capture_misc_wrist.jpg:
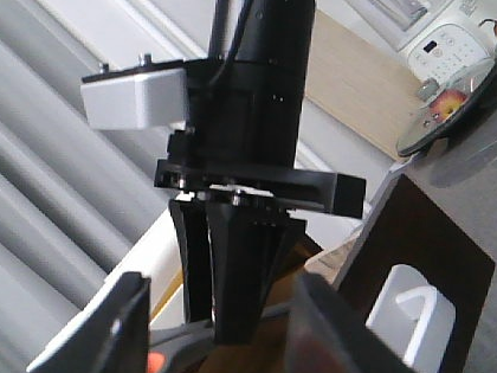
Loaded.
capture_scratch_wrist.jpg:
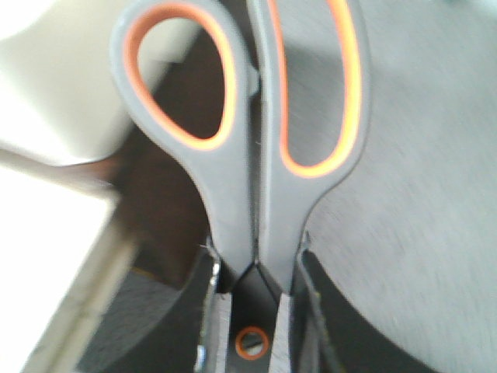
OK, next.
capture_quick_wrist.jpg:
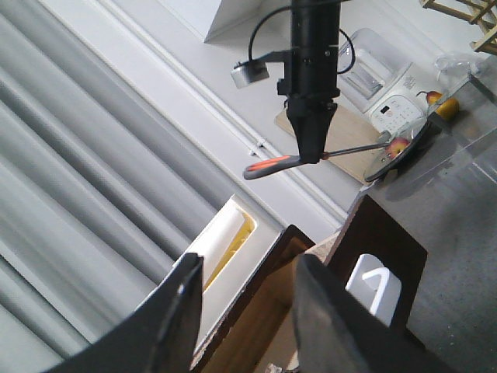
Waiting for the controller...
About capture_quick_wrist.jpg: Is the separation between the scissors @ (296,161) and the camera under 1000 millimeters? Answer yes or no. Yes
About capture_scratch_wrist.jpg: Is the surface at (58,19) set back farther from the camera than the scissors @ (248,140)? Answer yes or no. Yes
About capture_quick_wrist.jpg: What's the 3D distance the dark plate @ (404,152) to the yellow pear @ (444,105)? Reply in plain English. As the crow flies, the dark plate @ (404,152) to the yellow pear @ (444,105) is 178 millimeters.
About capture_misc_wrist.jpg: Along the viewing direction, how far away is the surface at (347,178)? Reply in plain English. The camera is separated from the surface at (347,178) by 261 millimeters.
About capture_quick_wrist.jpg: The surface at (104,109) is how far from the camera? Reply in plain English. From where the picture was taken, the surface at (104,109) is about 1092 millimeters away.
